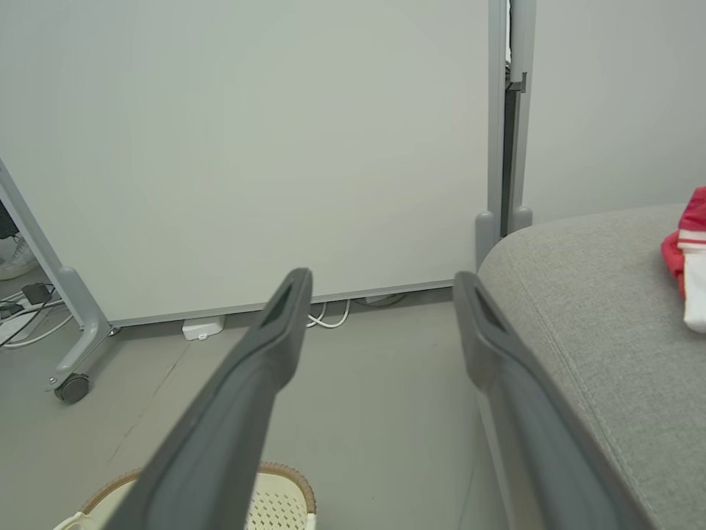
- nearer item, the spot at pixel [37, 316] vs the spot at pixel [297, 212]: spot at pixel [297, 212]
- distance the spot at pixel [37, 316] to the spot at pixel [330, 40] (cm): 125.7
- point-to-point distance the spot at pixel [40, 447]–the spot at pixel [335, 185] (cm): 78.4
- the spot at pixel [573, 317] vs the spot at pixel [335, 185] closest: spot at pixel [573, 317]
- viewer distance to the spot at pixel [518, 77] (cm): 61.0
- the spot at pixel [40, 447] vs the spot at pixel [330, 40] closest: spot at pixel [330, 40]
